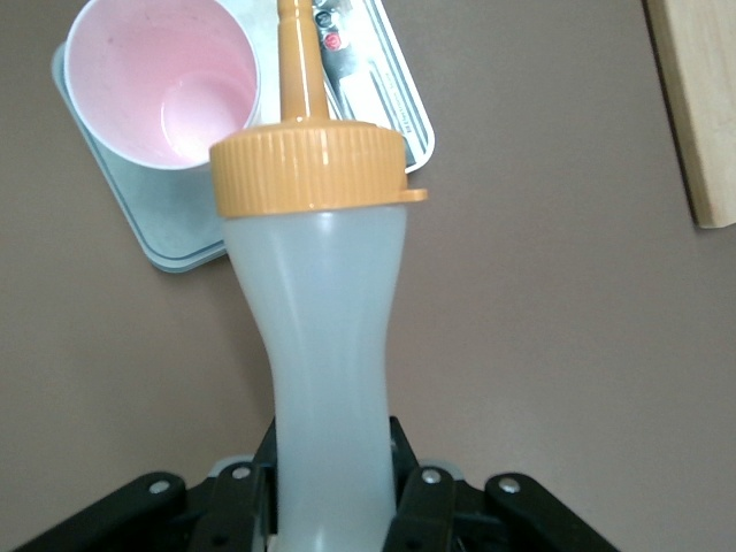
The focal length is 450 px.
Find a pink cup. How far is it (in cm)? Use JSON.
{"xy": [162, 71], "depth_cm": 22.9}
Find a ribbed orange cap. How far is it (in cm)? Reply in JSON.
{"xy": [311, 161], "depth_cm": 8.8}
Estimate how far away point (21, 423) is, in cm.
30.5
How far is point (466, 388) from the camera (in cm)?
34.2
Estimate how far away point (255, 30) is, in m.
0.259
